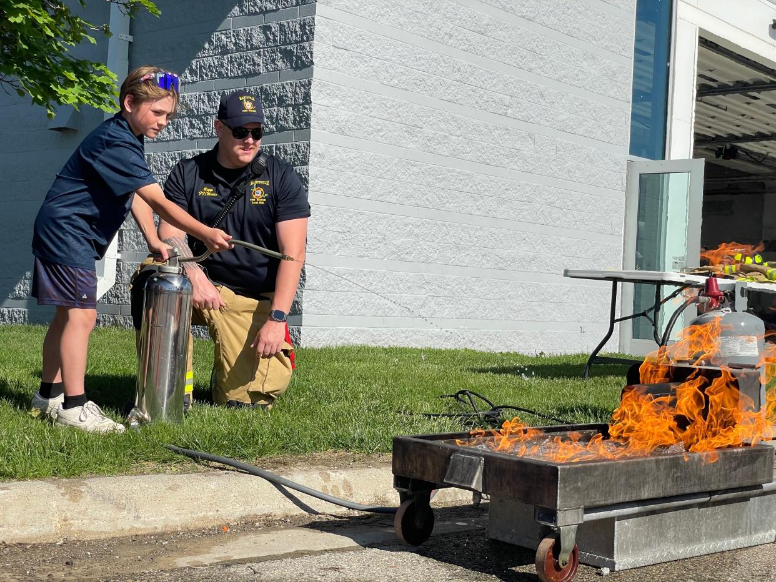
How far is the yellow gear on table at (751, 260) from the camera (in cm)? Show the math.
Endpoints: (730, 263), (768, 264)
Actual span ≈ 33.0 cm
Span in pixels = sqrt((768 - 730)^2 + (264 - 263)^2) = 38 px
Focal length ≈ 940 px
Distance from the camera = focal length * actual span / span in pixels = 940 * 33.0 / 38 = 816.3 cm
